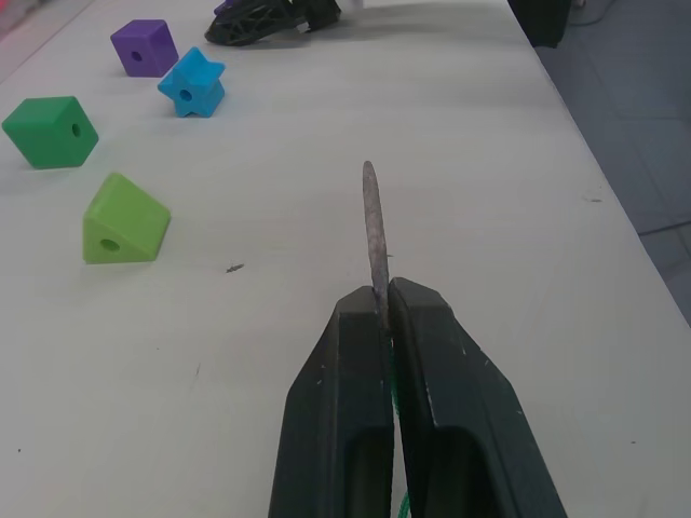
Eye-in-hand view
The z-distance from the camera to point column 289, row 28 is 31 centimeters.
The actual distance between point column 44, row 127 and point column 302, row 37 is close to 19 centimeters.
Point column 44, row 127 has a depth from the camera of 22 centimeters.
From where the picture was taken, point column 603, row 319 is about 15 centimeters away.
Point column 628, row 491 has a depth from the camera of 11 centimeters.
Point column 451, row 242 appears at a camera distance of 18 centimeters.
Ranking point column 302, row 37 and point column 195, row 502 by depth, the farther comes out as point column 302, row 37.
